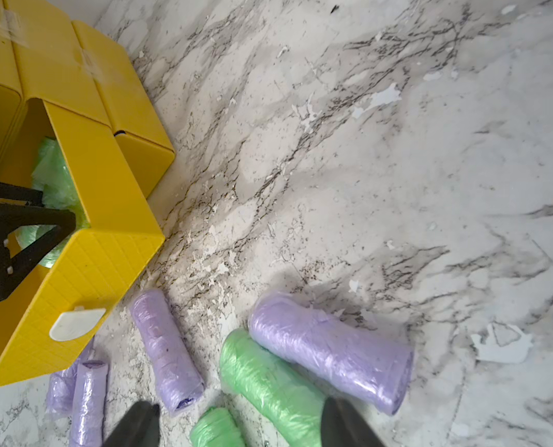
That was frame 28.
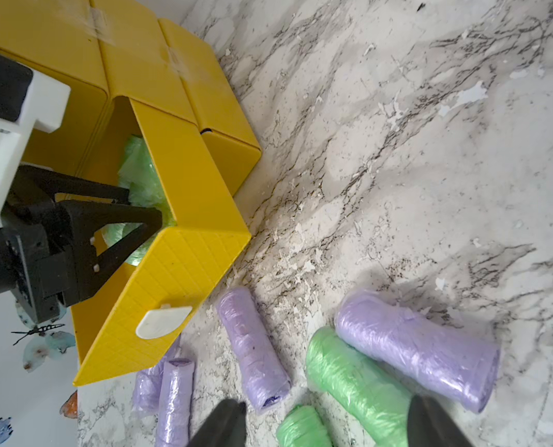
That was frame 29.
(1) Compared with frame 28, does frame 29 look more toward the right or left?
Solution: left
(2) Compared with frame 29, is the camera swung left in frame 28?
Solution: no
